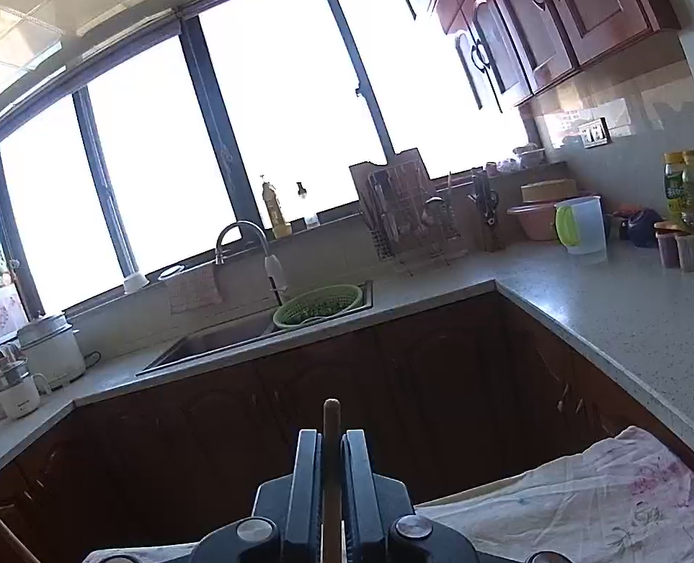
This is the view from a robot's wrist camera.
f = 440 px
In camera coordinates, the point at (569, 130) has a depth of 1.5 meters.
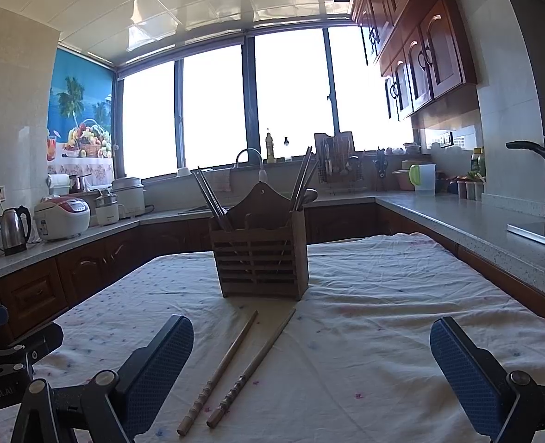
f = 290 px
In camera coordinates, the point at (503, 69) has a depth of 0.6 meters.
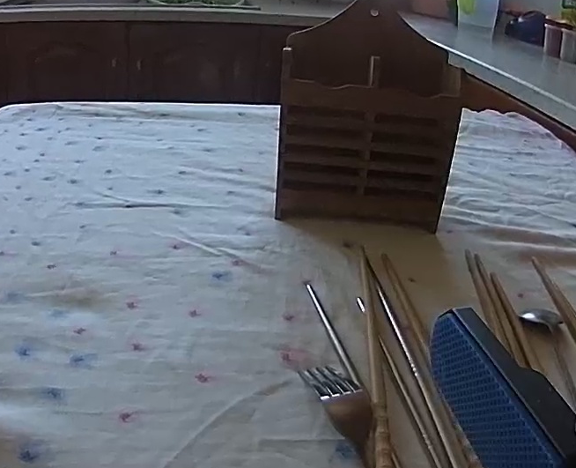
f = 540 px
In camera coordinates, the point at (492, 411) has a depth of 0.1 meters.
